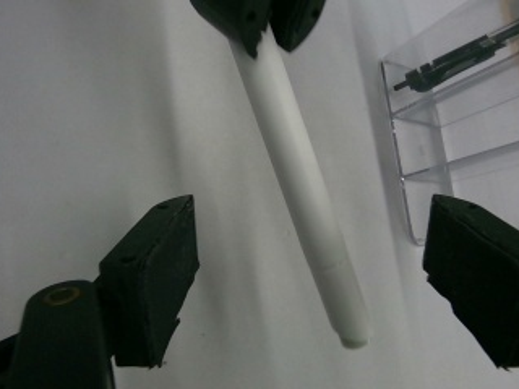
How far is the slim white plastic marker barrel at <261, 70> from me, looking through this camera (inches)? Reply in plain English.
The z-distance from the camera to the slim white plastic marker barrel at <261, 70> is 3.7 in.
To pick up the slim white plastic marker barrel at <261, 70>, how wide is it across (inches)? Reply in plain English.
Side to side, the width of the slim white plastic marker barrel at <261, 70> is about 0.5 in.
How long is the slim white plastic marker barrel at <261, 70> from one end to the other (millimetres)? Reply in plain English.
The overall length of the slim white plastic marker barrel at <261, 70> works out to 88 mm.
